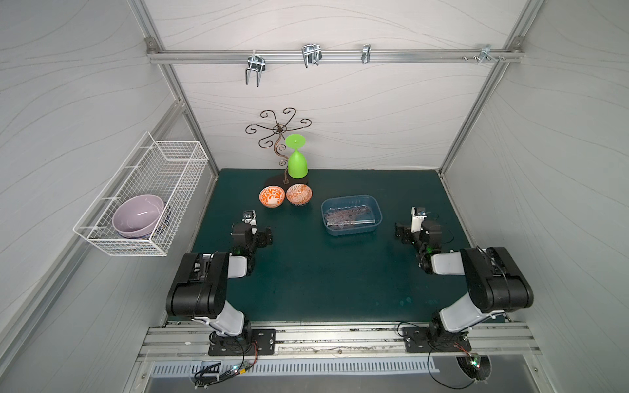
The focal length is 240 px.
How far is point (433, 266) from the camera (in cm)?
70.0
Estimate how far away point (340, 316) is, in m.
0.816
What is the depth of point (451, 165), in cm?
121.0
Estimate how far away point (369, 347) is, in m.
0.746
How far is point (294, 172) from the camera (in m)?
0.970
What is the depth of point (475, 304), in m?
0.496
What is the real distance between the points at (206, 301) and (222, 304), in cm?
4.5
